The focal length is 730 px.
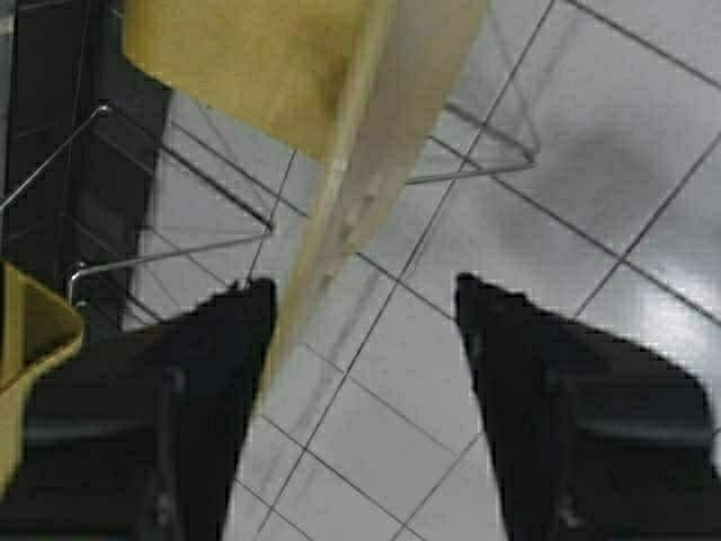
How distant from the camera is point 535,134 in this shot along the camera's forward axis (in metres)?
1.10

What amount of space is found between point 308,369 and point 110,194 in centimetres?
56.7

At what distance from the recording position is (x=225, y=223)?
1.45m

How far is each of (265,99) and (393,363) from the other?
810mm

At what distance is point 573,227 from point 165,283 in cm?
92.7

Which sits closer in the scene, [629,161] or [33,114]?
[629,161]

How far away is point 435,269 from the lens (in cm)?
128.8

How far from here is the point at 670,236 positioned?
3.530 ft

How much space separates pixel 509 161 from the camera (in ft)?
3.71

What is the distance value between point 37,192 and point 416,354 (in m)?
0.88

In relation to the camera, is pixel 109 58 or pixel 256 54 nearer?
pixel 256 54

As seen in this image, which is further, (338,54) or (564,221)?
(564,221)

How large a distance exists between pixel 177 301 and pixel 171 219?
8.22 inches

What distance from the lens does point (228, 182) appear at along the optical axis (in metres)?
1.41

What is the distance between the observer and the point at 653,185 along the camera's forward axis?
105.4cm

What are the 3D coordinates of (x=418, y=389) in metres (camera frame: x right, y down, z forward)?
(0.049, 0.264, 1.439)

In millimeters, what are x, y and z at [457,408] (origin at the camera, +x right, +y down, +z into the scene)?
(124, 298, 1420)

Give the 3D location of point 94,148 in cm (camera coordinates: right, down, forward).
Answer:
(-63.1, -22.6, 153.2)

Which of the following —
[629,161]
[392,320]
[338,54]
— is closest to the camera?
[338,54]

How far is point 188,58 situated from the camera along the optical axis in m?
0.75

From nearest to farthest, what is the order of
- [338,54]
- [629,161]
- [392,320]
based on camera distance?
1. [338,54]
2. [629,161]
3. [392,320]

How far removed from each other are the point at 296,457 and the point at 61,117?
2.945 ft

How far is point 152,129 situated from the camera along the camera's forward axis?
143.7 cm
